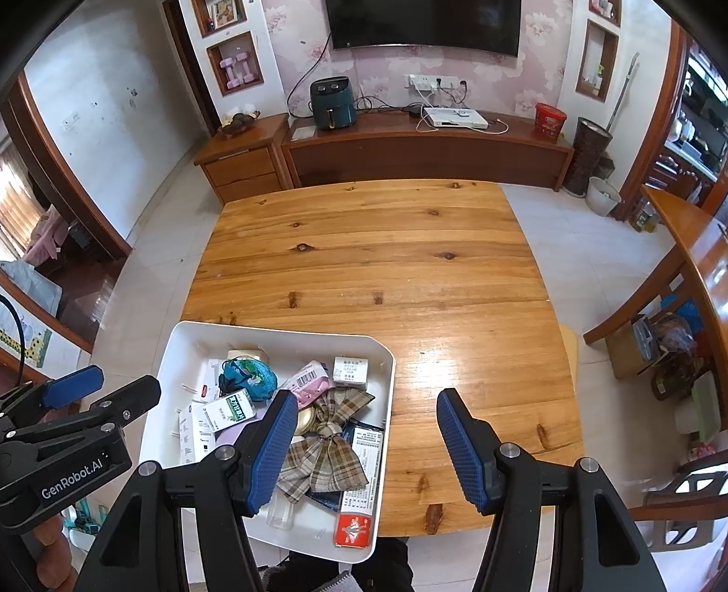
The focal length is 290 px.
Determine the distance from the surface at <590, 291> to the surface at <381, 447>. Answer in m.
1.352
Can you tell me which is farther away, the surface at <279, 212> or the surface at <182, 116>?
surface at <182, 116>
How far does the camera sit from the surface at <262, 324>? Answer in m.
0.434
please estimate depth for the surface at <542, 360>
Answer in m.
0.330
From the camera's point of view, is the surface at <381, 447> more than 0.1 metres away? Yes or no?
yes
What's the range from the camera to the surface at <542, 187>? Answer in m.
1.503
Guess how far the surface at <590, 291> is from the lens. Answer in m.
1.053
